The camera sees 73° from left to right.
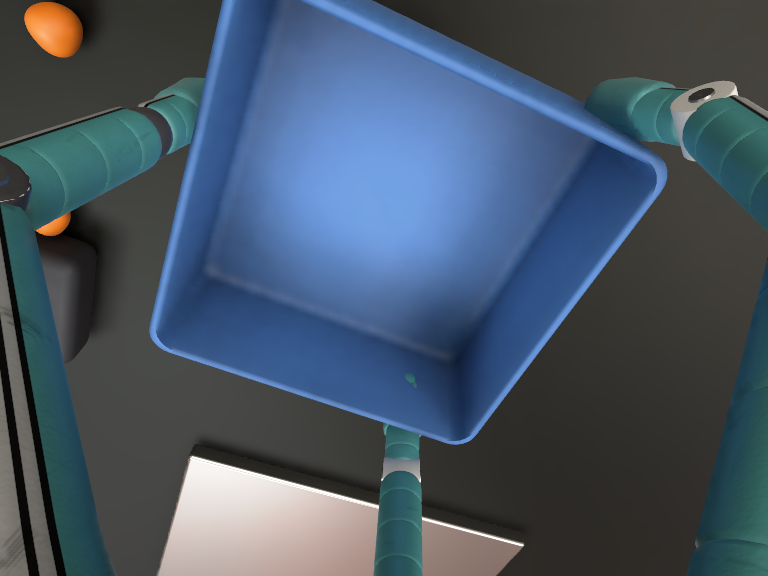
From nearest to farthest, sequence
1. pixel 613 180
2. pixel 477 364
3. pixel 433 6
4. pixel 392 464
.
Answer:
pixel 613 180 → pixel 392 464 → pixel 477 364 → pixel 433 6

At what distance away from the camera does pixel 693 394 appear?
1.165ft

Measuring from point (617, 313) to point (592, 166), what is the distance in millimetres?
173

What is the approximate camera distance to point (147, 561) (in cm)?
48.5

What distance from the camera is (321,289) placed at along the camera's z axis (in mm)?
216

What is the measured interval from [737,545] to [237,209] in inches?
7.15

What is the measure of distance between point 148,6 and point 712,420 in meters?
0.425

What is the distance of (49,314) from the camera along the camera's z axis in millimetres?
69

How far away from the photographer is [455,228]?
0.652 feet

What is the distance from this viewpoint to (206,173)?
0.155 m

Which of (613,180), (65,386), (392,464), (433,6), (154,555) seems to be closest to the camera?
(65,386)

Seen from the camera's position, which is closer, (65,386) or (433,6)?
(65,386)

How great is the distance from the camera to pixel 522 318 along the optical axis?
18.4cm

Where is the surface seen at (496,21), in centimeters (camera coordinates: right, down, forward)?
(5.1, -12.1, 23.8)

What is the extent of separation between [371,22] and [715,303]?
290 millimetres

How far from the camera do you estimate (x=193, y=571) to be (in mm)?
466

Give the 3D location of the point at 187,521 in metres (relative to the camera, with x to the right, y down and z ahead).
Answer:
(-0.160, 0.190, 0.426)

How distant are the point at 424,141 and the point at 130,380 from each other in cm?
28.7

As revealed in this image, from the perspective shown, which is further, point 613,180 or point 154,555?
point 154,555

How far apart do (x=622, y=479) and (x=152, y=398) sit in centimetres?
35.7

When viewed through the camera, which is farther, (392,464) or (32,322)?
(392,464)

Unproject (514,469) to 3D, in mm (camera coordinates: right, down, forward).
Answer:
(100, 139, 402)

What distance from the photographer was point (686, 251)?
297 millimetres
